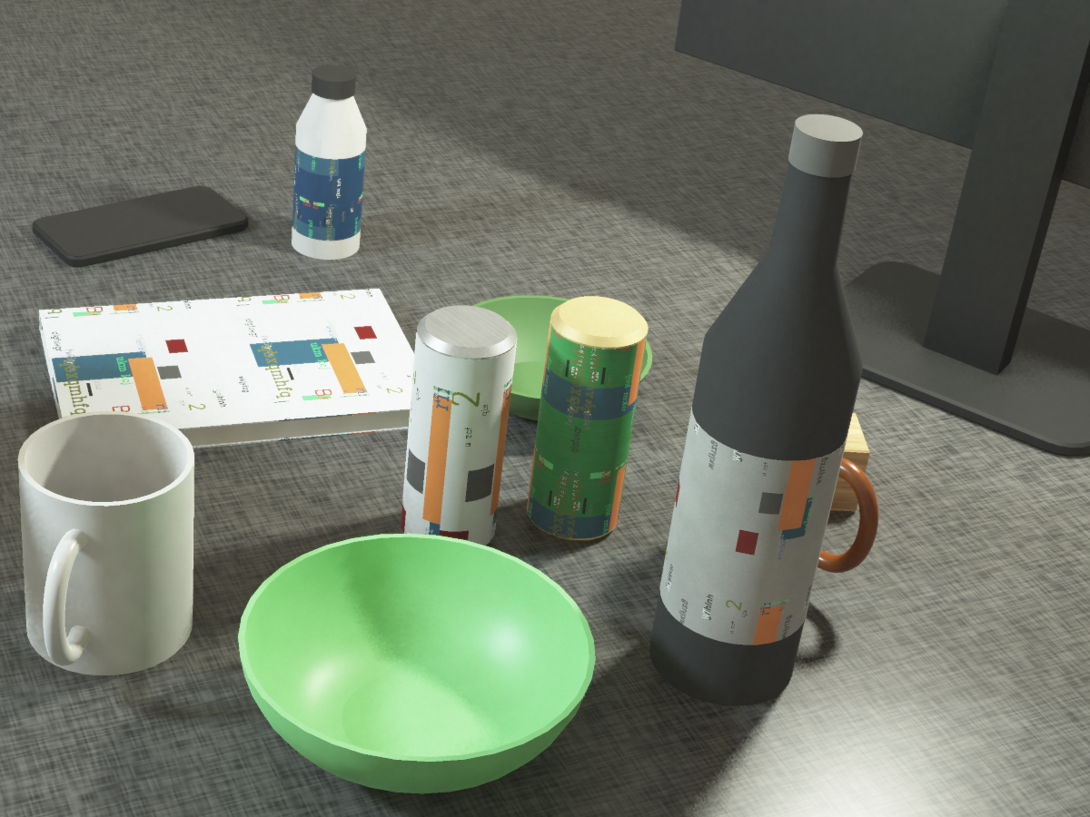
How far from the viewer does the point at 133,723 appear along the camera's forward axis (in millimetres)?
868

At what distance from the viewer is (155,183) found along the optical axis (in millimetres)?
1368

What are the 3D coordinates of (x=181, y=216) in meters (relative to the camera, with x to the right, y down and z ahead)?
(-0.261, -0.138, 1.308)

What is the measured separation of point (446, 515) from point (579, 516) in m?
0.079

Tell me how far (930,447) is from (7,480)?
0.566 metres

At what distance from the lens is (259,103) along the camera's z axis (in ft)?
4.978

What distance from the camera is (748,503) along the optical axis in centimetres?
86.3

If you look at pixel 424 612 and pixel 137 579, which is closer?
pixel 137 579

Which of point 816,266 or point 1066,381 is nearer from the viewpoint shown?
point 816,266

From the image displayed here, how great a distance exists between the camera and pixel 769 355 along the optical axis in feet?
2.720

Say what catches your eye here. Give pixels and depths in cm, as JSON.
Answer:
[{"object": "phone", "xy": [139, 225], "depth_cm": 128.9}, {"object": "bowl", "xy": [415, 660], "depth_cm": 92.2}]

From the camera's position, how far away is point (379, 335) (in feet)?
3.870

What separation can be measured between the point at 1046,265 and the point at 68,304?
736 mm

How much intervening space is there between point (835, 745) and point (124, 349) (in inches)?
19.90

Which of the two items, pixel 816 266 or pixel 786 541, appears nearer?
pixel 816 266

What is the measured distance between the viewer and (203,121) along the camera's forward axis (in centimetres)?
147.5

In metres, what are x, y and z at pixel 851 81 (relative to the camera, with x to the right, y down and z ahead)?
(0.208, -0.223, 1.240)

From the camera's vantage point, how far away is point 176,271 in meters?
1.254
